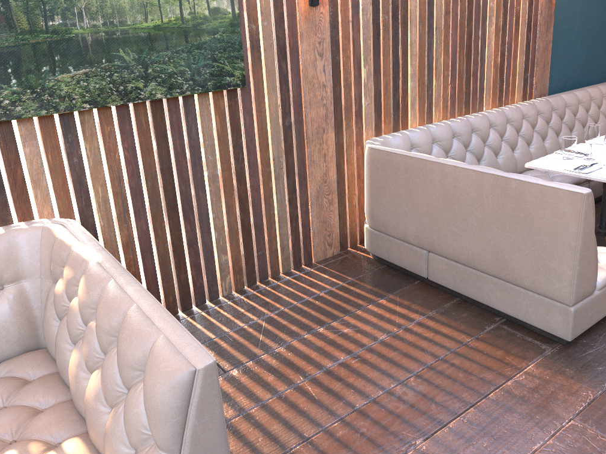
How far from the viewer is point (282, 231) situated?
3.70 meters

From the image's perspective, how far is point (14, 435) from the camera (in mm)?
2072

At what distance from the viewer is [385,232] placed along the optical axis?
3.71m

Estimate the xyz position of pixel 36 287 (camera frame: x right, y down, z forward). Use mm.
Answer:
(-1269, 286, 2557)

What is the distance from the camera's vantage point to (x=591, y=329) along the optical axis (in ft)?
9.67

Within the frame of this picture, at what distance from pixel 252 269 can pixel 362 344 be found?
1.02 meters

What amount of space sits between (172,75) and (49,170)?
32.1 inches

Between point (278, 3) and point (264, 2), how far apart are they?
0.33 feet

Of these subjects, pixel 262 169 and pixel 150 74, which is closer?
pixel 150 74

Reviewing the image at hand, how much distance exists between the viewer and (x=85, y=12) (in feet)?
8.30

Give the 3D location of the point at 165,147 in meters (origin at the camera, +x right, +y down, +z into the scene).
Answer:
(-0.79, -0.46, 3.03)

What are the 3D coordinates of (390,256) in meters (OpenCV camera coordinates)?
(0.61, 0.21, 3.73)

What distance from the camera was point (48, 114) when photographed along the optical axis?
2566 millimetres

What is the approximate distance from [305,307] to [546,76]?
356cm

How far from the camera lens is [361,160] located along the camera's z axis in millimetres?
3967

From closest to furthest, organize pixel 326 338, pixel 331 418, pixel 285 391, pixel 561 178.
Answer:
pixel 331 418 < pixel 285 391 < pixel 326 338 < pixel 561 178

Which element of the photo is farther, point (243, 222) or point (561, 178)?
point (561, 178)

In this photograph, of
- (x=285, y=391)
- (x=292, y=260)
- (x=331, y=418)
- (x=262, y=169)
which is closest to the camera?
(x=331, y=418)

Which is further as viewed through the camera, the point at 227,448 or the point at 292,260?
the point at 292,260

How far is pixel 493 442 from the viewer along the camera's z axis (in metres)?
2.26

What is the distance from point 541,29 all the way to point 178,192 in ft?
12.5

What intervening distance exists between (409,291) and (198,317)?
1.35 m

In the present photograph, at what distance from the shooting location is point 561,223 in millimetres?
2617
